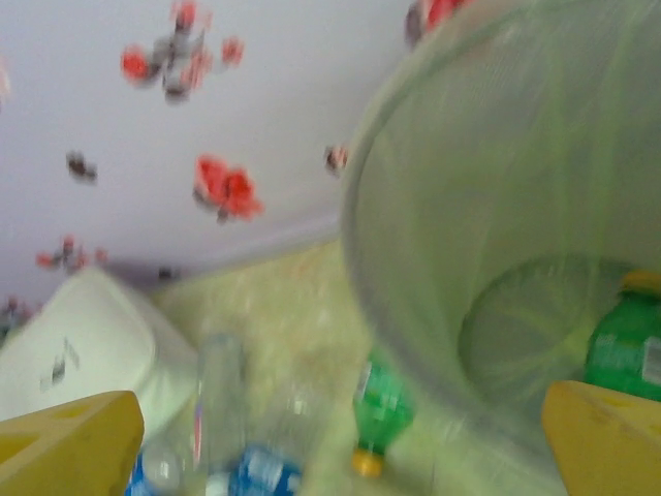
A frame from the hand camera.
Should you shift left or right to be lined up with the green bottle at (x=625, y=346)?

right

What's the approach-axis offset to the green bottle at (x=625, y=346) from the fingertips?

approximately 18.9 centimeters

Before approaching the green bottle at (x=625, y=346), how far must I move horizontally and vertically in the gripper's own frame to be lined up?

23.3 centimeters to the right / 13.4 centimeters down

